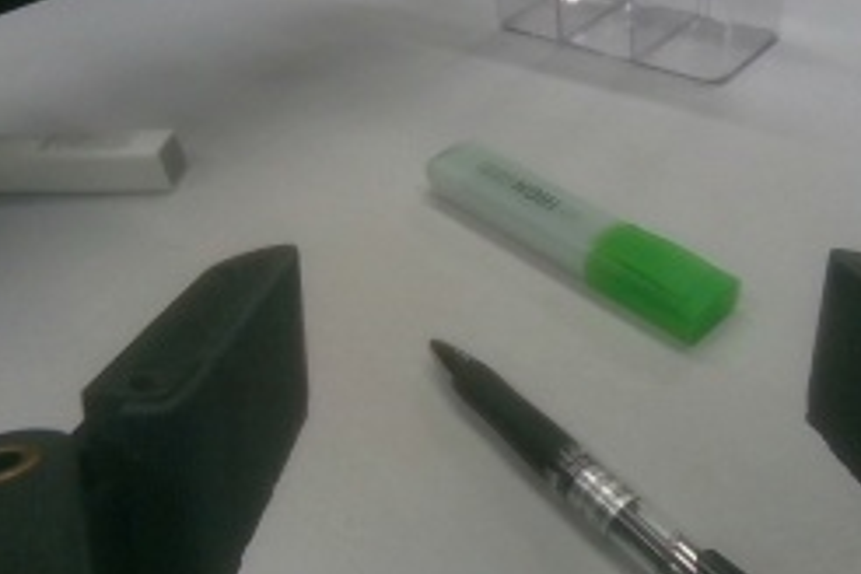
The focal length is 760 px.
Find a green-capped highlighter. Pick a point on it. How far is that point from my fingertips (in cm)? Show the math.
Where the fingertips would meet: at (549, 286), depth ≈ 11.2 cm
Green-capped highlighter: at (631, 267), depth ≈ 22.2 cm
Forward = object depth − fingertip depth = 22.2 − 11.2 = 11.0 cm
Right of the fingertips ≈ 3.3 cm
Down from the fingertips ≈ 0.1 cm
Straight-line distance = √(forward² + right² + down²) = √(11.0² + 3.3² + 0.1²) = 11.5 cm
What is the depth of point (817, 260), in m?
0.235
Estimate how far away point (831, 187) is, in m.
0.262
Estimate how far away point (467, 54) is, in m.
0.374
